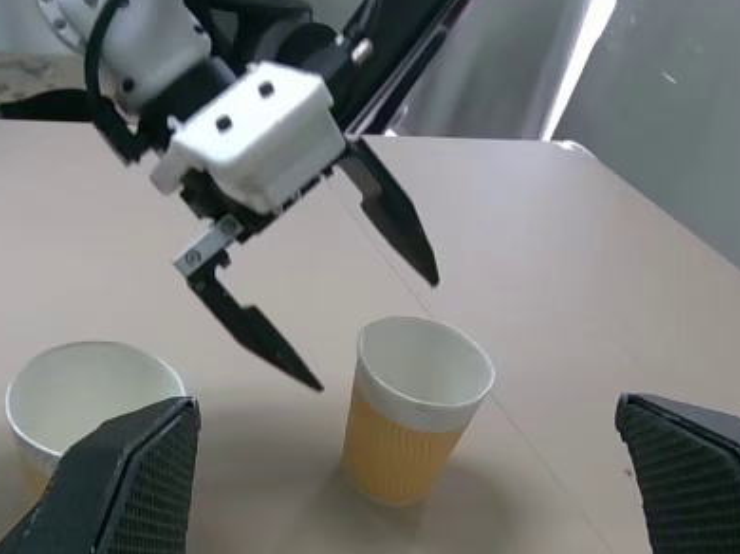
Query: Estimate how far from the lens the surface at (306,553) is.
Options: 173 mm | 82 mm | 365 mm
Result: 365 mm
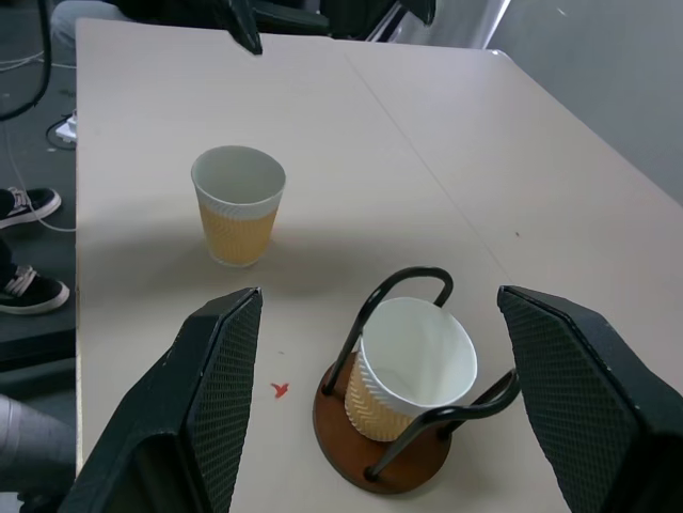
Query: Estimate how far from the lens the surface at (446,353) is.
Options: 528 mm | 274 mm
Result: 274 mm
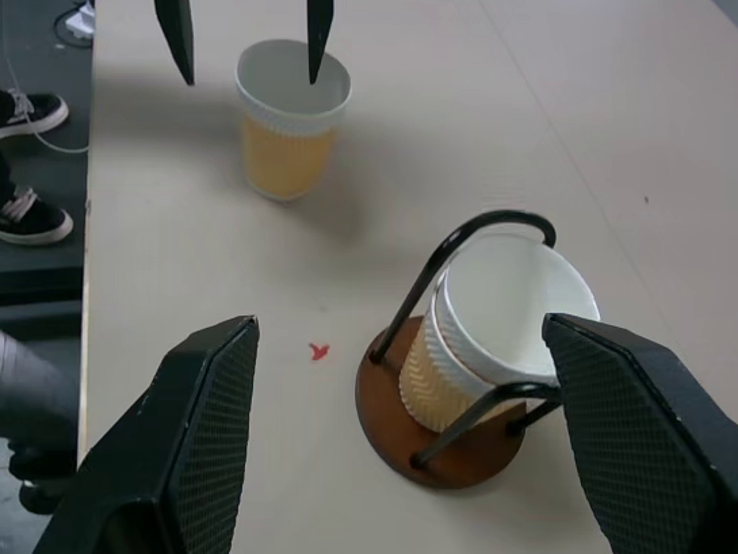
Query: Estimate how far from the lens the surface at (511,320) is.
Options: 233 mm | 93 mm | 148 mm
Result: 233 mm
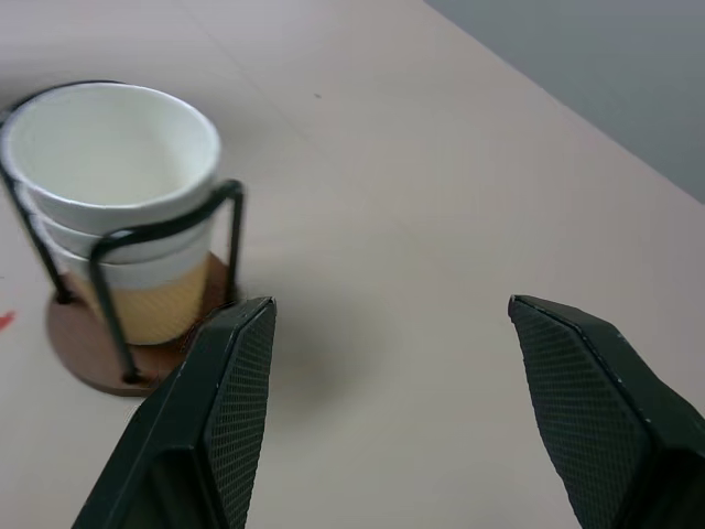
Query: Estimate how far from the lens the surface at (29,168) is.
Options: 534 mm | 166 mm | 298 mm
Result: 166 mm
